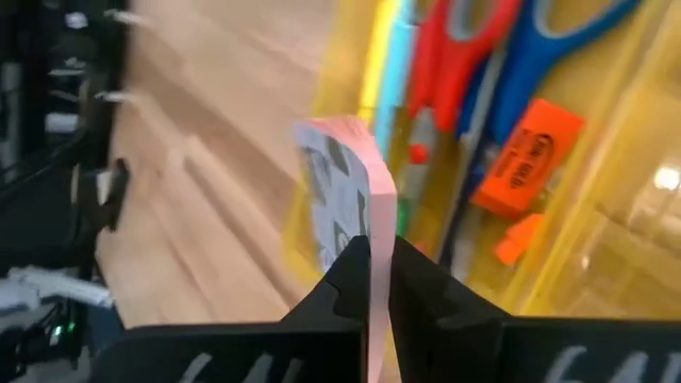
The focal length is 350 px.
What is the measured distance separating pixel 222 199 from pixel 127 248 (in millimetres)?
280

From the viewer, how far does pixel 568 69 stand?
139 mm

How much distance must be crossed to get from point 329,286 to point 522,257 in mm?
118

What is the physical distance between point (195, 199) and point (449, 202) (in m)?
0.273

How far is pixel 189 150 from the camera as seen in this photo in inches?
13.90

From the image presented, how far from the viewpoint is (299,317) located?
59mm

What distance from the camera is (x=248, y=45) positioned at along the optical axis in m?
0.280

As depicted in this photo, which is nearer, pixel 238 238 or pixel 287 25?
pixel 287 25

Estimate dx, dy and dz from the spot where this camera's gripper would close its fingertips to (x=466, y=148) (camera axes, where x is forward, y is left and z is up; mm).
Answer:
(53, -46, 39)

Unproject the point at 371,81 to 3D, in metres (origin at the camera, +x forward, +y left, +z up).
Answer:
(0.188, -0.013, 0.060)

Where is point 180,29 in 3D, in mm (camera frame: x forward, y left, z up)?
(353, 173, 167)

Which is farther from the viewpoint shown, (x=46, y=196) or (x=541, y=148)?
(x=46, y=196)

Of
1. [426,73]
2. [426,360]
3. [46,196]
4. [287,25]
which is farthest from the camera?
[46,196]

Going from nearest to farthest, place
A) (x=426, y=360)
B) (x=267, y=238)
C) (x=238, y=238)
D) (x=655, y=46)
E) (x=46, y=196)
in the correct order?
(x=426, y=360) → (x=655, y=46) → (x=267, y=238) → (x=238, y=238) → (x=46, y=196)

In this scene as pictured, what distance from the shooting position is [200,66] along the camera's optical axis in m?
0.331

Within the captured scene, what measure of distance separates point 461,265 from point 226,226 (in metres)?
0.222

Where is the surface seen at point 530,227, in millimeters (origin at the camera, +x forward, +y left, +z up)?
(149, -80, -16)

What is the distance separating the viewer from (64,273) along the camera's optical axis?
563 mm

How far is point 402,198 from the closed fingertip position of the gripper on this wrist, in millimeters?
81

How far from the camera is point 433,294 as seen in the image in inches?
2.67

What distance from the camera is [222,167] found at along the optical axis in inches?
12.36

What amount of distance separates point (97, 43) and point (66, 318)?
581 millimetres

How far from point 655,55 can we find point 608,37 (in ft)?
0.055

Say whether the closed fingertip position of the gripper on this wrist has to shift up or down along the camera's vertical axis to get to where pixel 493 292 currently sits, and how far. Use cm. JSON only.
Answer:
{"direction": "down", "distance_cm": 3.0}

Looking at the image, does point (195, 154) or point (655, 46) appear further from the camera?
point (195, 154)

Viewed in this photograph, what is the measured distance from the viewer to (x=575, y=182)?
140 millimetres

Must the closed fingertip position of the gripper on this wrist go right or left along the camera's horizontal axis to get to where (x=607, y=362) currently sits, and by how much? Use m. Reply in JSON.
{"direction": "right", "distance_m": 0.016}
